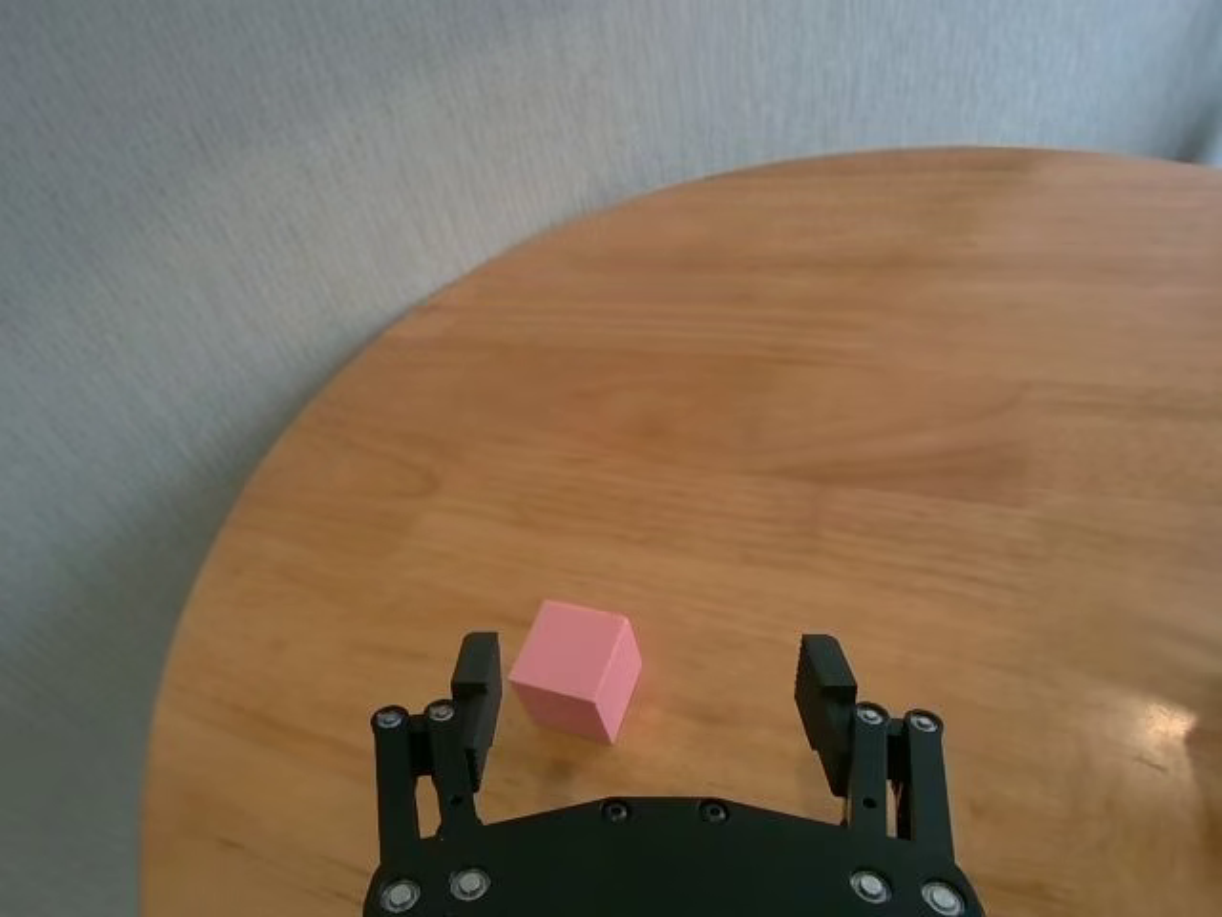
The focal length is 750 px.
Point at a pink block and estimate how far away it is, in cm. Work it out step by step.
Location: (577, 669)
Edges: (559, 728), (593, 609)
Apparent span = sqrt((593 - 559)^2 + (728 - 609)^2) = 124 px
Physical span: about 4.0 cm
Distance = focal length * physical span / apparent span = 750 * 4.0 / 124 = 24.2 cm
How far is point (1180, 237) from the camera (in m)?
0.370
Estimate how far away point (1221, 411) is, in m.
0.289
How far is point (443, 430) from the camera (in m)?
0.375
